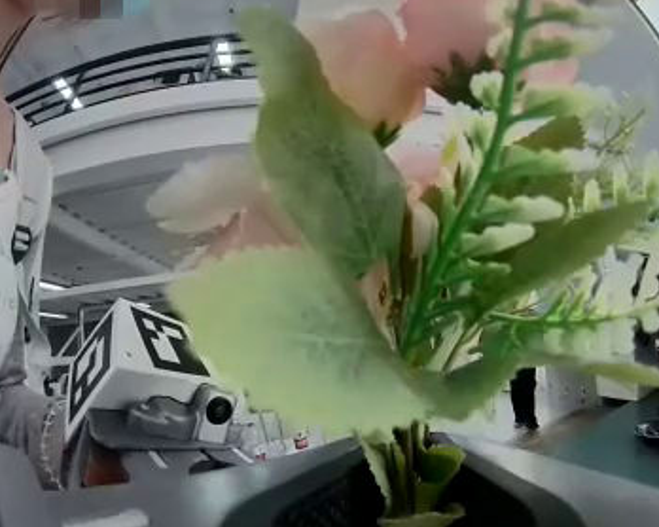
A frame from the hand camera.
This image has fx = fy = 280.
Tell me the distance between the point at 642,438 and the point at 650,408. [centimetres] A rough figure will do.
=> 56 centimetres.
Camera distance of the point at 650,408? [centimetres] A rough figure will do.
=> 116 centimetres.
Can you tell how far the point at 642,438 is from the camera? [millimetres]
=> 920 millimetres.
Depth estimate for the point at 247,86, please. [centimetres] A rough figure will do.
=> 195 centimetres.
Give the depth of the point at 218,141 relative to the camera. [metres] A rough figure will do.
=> 1.95 metres.
